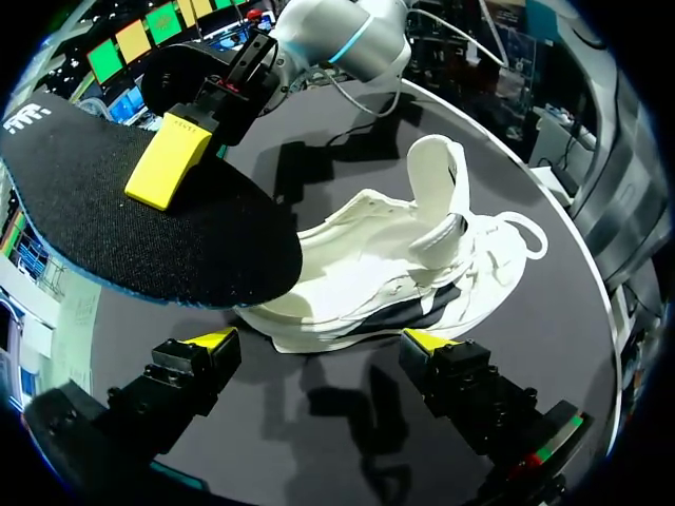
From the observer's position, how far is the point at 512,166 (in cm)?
29.9

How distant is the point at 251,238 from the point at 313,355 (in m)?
0.156

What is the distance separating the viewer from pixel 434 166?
10.3 cm

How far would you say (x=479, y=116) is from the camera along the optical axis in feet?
5.427

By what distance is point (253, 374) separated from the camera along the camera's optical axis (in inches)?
7.98

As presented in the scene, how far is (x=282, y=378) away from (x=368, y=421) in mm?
96

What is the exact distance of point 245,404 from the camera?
184 mm

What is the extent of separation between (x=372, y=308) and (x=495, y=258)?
126 millimetres

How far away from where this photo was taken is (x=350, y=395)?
0.178m

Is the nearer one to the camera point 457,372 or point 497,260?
point 457,372

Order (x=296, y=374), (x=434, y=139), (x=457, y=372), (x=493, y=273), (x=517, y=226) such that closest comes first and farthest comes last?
(x=457, y=372) → (x=434, y=139) → (x=493, y=273) → (x=296, y=374) → (x=517, y=226)

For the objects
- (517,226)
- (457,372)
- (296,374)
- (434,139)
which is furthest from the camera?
(517,226)

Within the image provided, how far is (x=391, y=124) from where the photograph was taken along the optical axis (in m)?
0.417

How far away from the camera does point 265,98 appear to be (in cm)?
12.8

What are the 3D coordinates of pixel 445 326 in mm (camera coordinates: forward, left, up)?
(164, -99, -64)

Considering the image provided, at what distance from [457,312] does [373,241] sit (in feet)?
0.315

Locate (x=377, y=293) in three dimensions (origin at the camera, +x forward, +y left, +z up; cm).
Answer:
(11.9, -2.6, -2.3)

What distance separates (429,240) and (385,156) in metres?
0.318

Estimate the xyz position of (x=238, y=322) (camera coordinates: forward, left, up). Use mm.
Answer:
(239, 106, -84)

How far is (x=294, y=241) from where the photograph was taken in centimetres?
11.9

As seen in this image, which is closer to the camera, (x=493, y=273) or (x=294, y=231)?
(x=294, y=231)

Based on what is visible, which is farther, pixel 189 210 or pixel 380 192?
pixel 380 192

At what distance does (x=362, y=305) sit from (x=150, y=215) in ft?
0.379
